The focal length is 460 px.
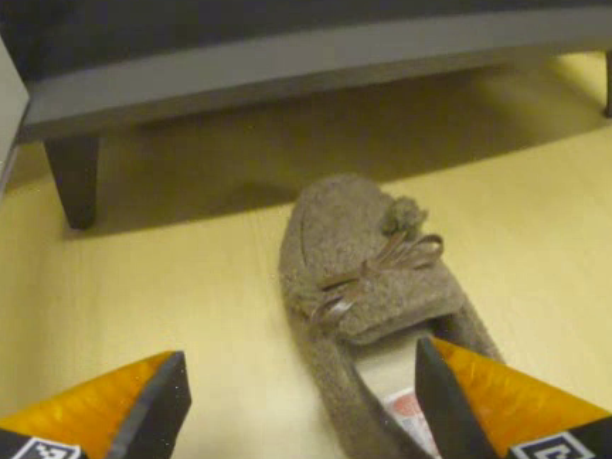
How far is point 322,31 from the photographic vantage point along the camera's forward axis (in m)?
0.214

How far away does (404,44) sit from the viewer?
0.679ft

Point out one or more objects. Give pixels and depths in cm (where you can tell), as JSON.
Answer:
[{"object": "shoe cabinet", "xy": [289, 41], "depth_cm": 20.9}, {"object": "brown slipper", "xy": [376, 310]}]

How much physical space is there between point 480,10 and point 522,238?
16.7cm

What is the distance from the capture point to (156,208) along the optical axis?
292mm

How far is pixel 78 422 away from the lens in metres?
0.100

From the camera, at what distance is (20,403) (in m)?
0.212

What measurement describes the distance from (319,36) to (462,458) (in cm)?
21.5

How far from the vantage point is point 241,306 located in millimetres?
258

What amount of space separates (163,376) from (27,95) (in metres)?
0.165

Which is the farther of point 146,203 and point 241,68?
point 146,203

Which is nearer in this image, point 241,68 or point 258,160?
point 241,68

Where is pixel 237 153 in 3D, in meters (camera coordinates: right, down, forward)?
(-0.050, -0.061, 0.318)

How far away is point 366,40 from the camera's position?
0.686 ft

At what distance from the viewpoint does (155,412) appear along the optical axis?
120 mm

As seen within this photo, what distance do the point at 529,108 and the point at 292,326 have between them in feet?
0.920

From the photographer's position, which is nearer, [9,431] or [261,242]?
[9,431]

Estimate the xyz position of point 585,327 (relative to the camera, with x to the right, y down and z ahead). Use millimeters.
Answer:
(171, 80, 239)
